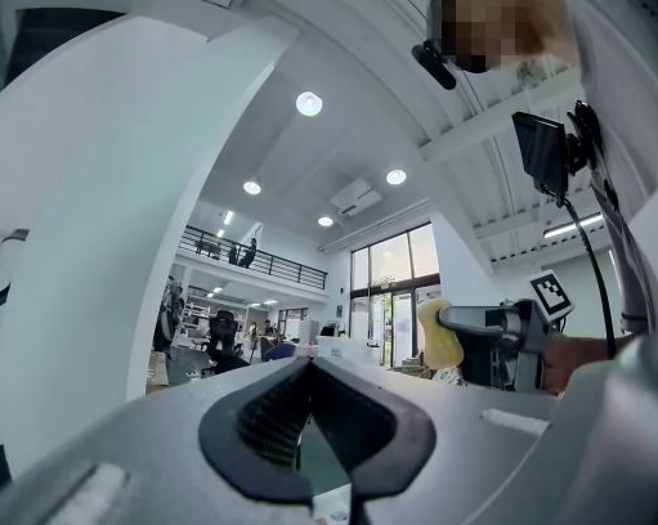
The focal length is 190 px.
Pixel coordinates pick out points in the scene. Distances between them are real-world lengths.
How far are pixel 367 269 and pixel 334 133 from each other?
4.510m

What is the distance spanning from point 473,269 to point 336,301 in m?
4.537

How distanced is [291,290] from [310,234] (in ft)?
8.247

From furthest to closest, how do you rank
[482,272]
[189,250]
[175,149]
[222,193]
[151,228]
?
[222,193]
[189,250]
[482,272]
[175,149]
[151,228]

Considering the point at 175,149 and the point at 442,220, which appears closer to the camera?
the point at 175,149

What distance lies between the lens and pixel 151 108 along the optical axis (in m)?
0.215

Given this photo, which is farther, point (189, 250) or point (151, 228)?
point (189, 250)

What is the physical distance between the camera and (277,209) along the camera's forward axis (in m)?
6.820

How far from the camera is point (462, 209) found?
2312mm

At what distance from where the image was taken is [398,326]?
5.572 meters

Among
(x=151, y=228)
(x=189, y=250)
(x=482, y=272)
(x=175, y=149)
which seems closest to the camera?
(x=151, y=228)

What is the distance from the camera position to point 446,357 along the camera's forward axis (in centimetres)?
21.7

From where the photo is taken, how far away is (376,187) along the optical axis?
6.011 meters

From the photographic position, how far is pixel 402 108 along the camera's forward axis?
1293mm

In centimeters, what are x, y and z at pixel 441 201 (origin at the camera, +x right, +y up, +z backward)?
(123.6, 66.3, -196.7)

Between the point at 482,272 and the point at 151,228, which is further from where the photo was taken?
the point at 482,272

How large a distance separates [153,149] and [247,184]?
18.921 ft

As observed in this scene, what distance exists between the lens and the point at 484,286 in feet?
12.870

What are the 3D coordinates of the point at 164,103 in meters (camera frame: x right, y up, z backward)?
(-0.309, 0.314, -0.233)

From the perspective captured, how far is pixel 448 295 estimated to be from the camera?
4.490 meters

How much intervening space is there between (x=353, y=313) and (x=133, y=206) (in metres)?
6.899

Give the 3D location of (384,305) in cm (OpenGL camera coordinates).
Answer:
(177.4, -136.8, -608.3)

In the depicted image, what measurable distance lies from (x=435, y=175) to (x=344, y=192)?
4369 mm
